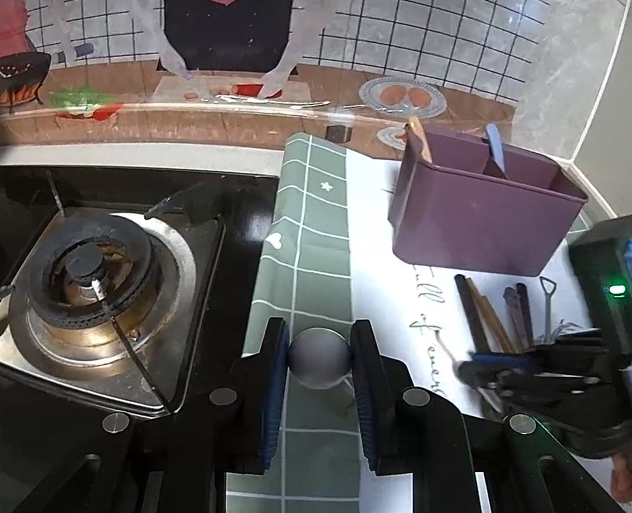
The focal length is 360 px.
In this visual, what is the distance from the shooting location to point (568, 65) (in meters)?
0.353

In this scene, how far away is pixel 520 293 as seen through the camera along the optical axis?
1.054ft

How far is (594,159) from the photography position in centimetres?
40.9

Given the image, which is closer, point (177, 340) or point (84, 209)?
point (177, 340)

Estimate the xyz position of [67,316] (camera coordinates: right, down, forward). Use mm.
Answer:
(-179, 46, 208)

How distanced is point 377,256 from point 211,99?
0.967 feet

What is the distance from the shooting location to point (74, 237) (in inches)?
10.27

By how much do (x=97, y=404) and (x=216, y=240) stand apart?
176 mm

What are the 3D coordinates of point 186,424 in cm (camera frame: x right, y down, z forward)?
(-3.0, 3.9, 7.2)

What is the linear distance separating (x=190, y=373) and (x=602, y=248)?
25.0 centimetres

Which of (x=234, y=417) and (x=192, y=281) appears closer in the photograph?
(x=234, y=417)

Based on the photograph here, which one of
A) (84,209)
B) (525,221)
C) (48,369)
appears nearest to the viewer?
(48,369)

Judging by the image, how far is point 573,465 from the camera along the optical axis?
0.049 meters

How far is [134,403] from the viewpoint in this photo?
0.200 meters

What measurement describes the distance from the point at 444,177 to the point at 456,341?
137 mm

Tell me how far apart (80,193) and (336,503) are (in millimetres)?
398

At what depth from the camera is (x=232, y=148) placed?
449 mm

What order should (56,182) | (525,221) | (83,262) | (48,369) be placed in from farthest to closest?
(56,182), (525,221), (83,262), (48,369)

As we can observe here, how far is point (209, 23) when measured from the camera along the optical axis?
1.132ft

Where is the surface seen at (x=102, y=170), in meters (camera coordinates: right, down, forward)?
(-0.271, -0.105, 0.382)

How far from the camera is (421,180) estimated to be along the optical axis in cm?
27.5

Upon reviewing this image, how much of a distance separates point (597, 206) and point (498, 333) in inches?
12.00

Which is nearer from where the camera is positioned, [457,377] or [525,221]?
[457,377]
